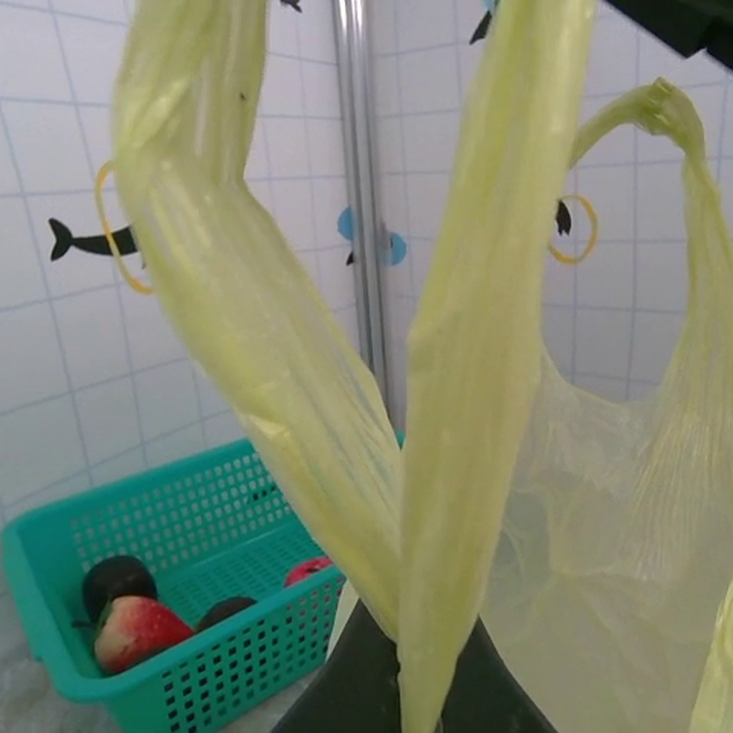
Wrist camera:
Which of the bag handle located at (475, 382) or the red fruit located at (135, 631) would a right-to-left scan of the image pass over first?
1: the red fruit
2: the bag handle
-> 2
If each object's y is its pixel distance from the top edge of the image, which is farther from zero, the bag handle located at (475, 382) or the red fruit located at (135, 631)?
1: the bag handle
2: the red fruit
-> 2
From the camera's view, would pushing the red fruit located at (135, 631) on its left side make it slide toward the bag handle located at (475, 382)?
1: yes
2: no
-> 1
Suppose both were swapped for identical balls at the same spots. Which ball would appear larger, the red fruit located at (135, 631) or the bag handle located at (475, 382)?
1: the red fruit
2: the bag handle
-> 2
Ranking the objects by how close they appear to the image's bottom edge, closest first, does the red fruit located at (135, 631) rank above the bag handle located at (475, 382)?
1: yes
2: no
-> 1
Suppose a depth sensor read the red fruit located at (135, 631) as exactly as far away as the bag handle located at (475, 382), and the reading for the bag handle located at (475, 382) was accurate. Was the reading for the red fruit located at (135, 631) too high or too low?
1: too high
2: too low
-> 2
